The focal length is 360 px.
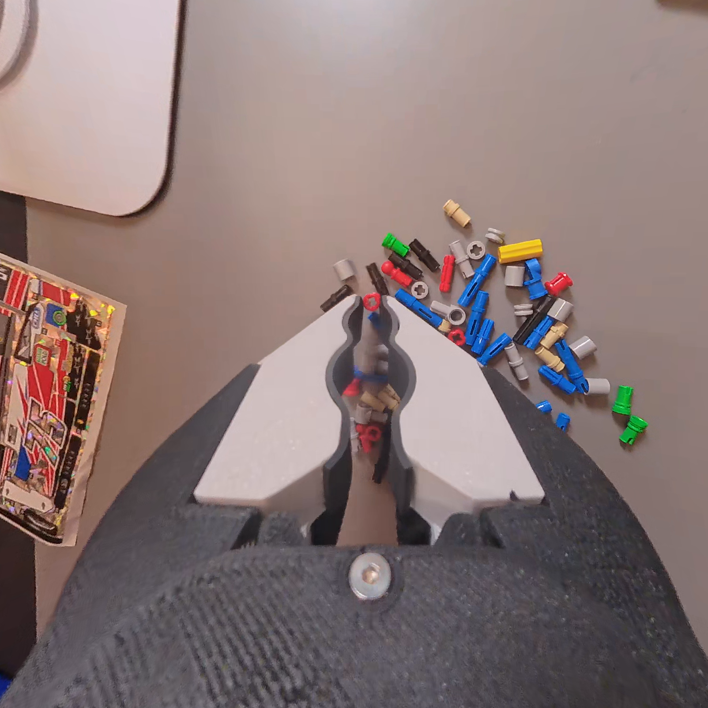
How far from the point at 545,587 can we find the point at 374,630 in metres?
0.02

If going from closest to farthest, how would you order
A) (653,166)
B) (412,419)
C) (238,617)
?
(238,617)
(412,419)
(653,166)

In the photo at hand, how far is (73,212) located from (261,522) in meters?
0.20

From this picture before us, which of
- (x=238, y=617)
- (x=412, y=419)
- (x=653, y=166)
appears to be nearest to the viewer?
(x=238, y=617)

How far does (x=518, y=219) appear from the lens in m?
0.14

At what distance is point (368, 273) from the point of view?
0.16m

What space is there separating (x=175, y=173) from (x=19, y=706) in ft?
0.60

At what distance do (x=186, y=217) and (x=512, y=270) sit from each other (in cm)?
15.4

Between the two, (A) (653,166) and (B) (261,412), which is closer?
(B) (261,412)

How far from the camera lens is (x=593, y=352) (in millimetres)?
142

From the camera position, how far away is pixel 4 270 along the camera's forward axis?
0.672 feet

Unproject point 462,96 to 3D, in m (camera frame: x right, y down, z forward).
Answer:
(0.044, -0.104, 0.135)

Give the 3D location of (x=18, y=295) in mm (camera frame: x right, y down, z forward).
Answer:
(-185, -33, 207)

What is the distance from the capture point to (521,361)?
150 mm

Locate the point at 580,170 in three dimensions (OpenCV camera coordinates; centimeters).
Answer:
(9.0, -7.3, 13.2)

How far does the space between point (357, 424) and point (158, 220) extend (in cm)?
14.1

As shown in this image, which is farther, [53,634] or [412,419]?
[412,419]

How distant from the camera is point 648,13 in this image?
0.379ft

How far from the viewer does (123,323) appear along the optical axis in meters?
0.20

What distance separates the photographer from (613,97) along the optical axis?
0.406 ft

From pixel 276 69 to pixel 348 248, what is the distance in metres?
0.08

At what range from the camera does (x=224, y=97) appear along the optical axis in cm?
15.7
